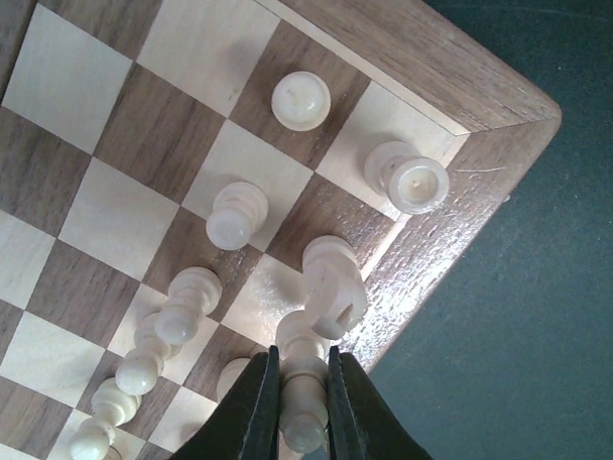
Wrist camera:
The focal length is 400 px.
Operator: camera to the knight at (332, 279) distance pls
Answer in a sentence.
Robot: The distance between the lens and the knight at (332, 279) is 9.7cm.
Operator: For this image, is the camera closer to point (389, 68) or not, when compared with the rook at (409, 179)? Reply YES or NO.
Robot: NO
Operator: Work out whether point (15, 56) or point (114, 294) is the more distant one. Answer in a sentence.
Robot: Between point (15, 56) and point (114, 294), the object deeper in the scene is point (114, 294).
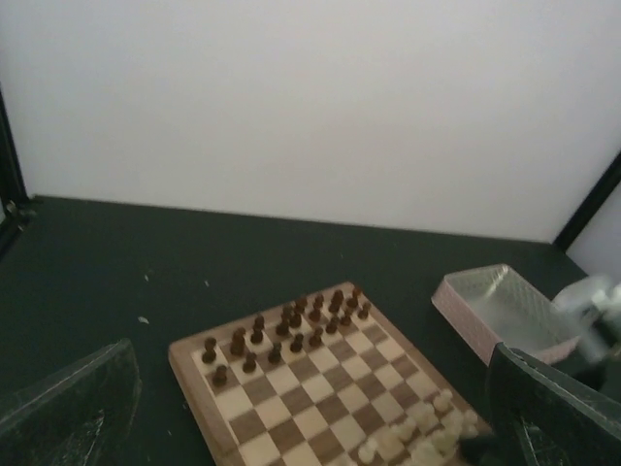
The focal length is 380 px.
Operator: camera to point (268, 129) distance pls
Answer in a sentence.
Robot: The distance between the lens and point (268, 129) is 67.0cm.
Operator: For this image, is the camera closer to point (389, 203) or not, when compared with point (521, 299)? Reply YES or NO.
Robot: NO
Operator: Work out whether the board at (310, 388) or point (281, 34) is the more distant one. Answer in a sentence.
Robot: Between the board at (310, 388) and point (281, 34), the object deeper in the scene is point (281, 34).
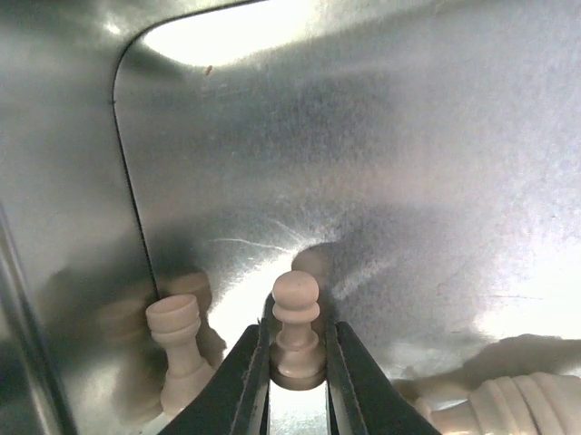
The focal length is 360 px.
Operator: camera to the tiny cream wooden pawn at (297, 321) distance pls
Answer in a sentence.
Robot: The distance between the lens and the tiny cream wooden pawn at (297, 321) is 8.5cm.
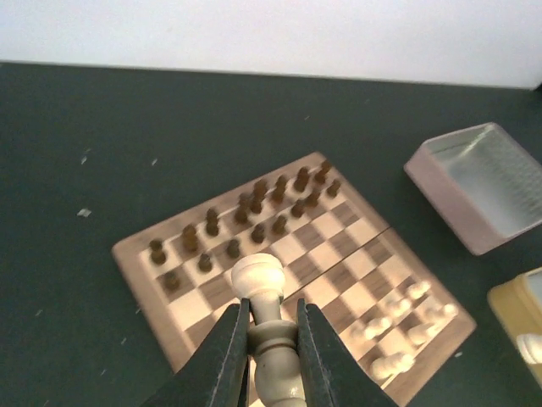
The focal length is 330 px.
Operator: camera to point (134, 345) distance pls
Answer in a sentence.
Robot: The distance between the lens and point (134, 345) is 31.4cm.
